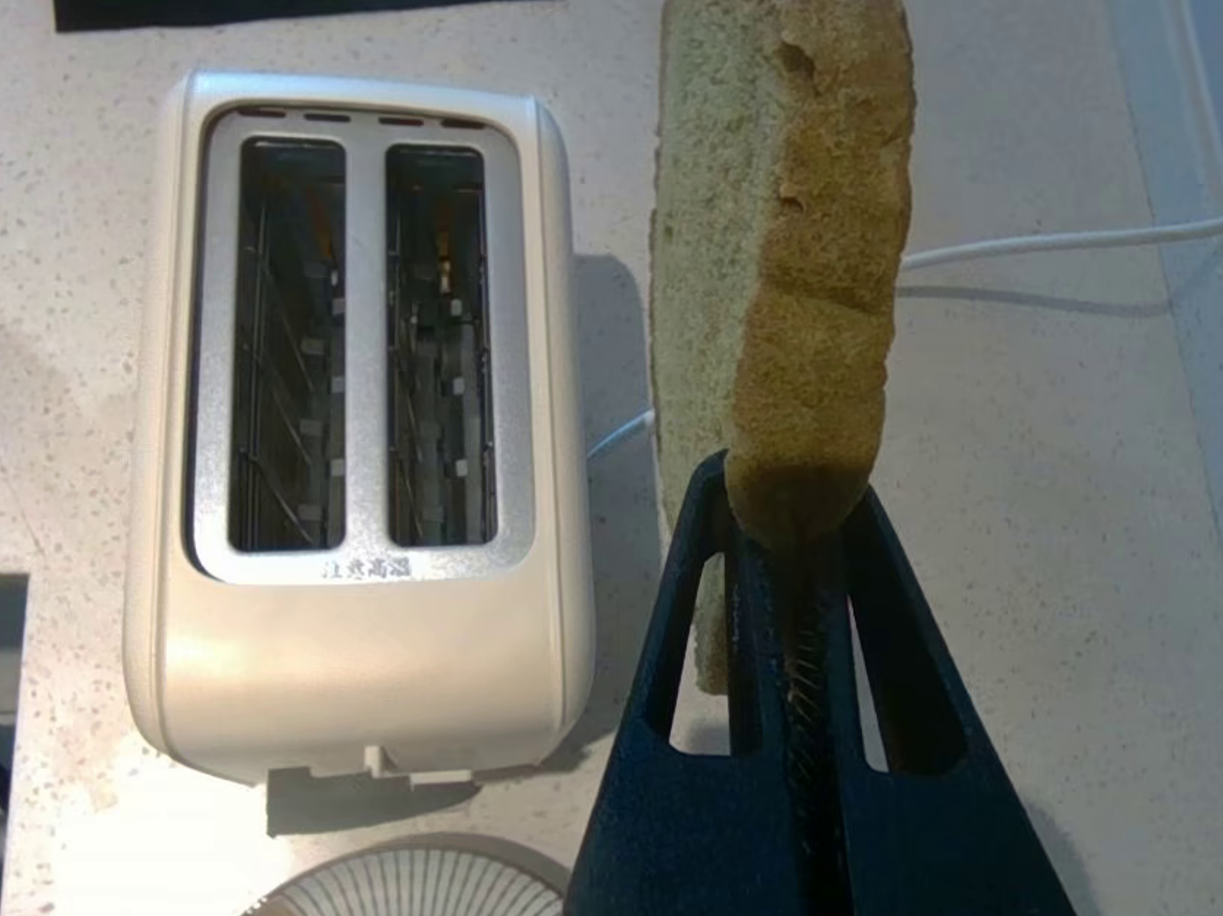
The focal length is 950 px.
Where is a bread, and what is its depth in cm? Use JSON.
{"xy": [775, 364], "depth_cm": 8.4}
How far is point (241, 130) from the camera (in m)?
0.284
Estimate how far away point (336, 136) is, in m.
0.292
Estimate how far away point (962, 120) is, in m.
0.562
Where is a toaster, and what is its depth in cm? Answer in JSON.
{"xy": [360, 623], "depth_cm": 25.6}
